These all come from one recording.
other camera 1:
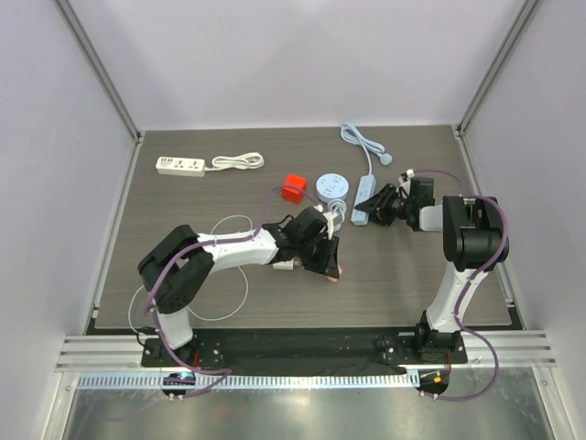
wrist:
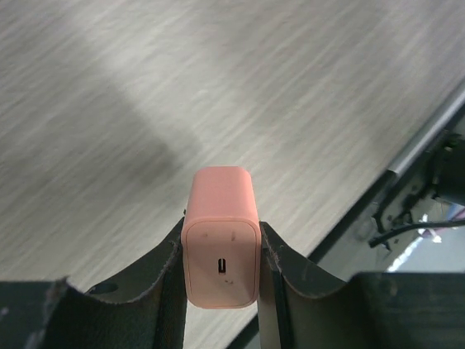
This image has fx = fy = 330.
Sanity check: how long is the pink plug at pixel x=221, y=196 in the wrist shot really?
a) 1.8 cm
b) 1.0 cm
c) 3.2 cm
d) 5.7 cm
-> d
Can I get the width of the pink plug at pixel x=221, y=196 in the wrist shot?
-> 2.7 cm
